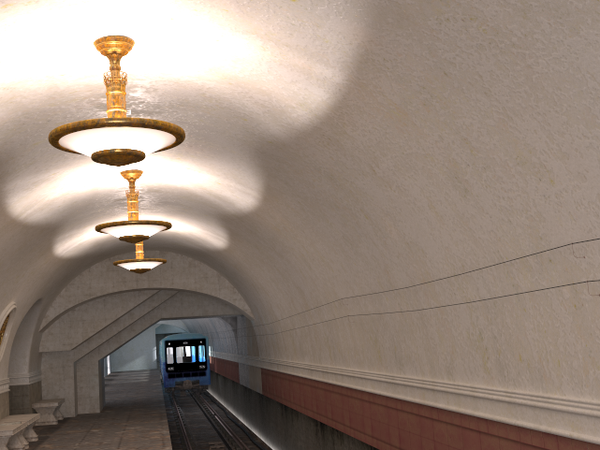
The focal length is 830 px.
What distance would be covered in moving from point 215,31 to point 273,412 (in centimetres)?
1519

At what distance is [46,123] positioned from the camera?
25.7ft

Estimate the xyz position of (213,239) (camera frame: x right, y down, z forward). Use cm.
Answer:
(-166, 27, 1591)

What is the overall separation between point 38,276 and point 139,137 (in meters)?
10.7

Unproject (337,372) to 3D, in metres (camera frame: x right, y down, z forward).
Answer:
(0.54, 2.16, 12.19)

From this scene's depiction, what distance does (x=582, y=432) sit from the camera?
17.6 ft

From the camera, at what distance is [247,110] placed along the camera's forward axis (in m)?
7.59

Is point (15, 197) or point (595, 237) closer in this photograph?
point (595, 237)

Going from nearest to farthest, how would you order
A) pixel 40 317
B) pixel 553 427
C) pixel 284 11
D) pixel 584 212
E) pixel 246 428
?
pixel 584 212, pixel 284 11, pixel 553 427, pixel 40 317, pixel 246 428

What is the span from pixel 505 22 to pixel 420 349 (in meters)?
4.74

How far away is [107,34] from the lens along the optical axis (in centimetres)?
602

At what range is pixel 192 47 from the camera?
6.30 meters

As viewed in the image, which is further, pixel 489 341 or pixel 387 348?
pixel 387 348

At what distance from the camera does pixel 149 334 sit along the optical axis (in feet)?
187

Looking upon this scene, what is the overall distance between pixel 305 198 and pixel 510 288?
12.3ft

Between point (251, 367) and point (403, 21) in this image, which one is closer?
point (403, 21)

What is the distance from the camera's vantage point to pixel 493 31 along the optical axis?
435cm

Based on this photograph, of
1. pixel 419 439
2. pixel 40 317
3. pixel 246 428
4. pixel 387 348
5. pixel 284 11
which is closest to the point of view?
pixel 284 11

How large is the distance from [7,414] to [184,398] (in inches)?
1075

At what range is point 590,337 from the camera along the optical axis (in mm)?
5153

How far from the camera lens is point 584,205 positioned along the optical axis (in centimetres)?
473

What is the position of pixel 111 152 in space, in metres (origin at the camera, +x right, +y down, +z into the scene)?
(-1.35, -0.52, 5.89)

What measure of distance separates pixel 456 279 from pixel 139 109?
344 centimetres
